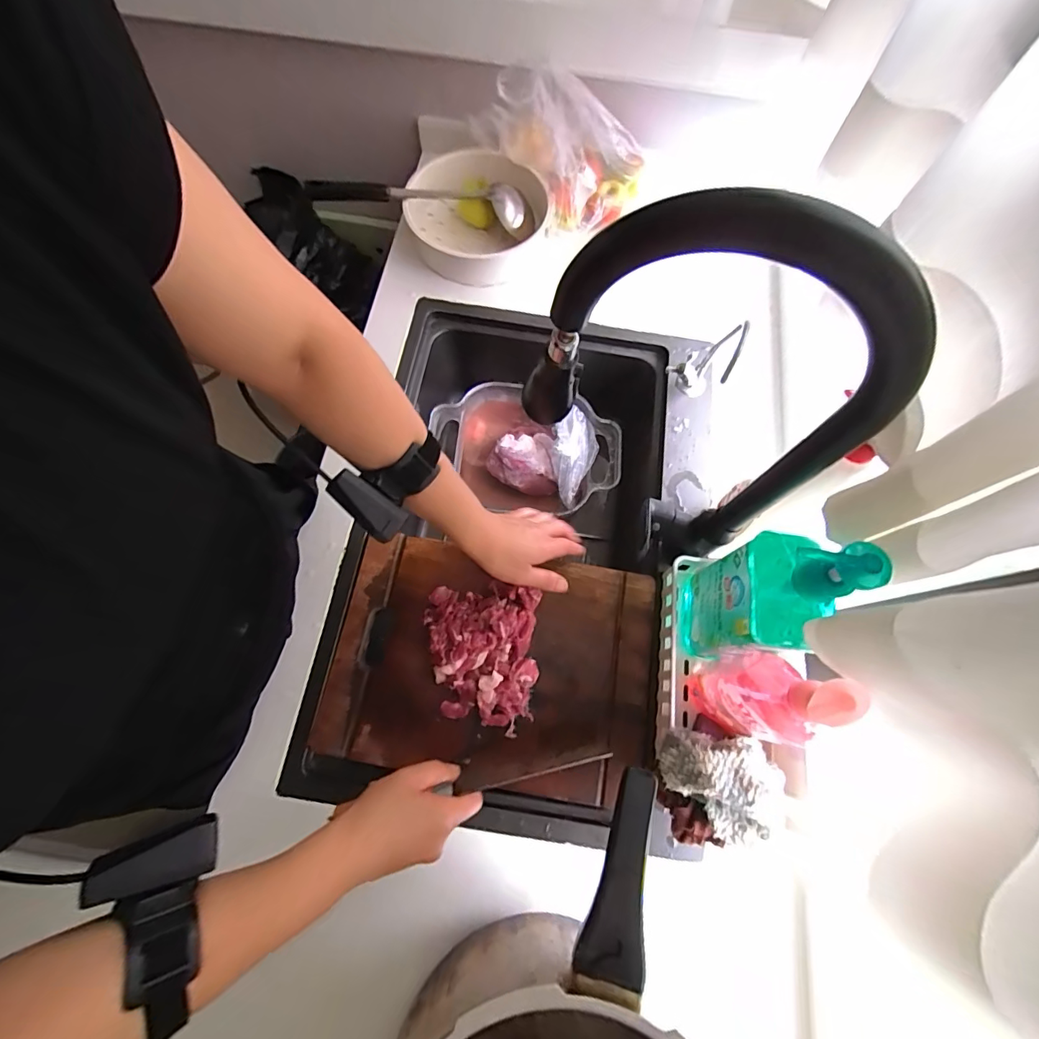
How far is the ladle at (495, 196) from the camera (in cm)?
71.3
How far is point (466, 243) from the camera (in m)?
0.70
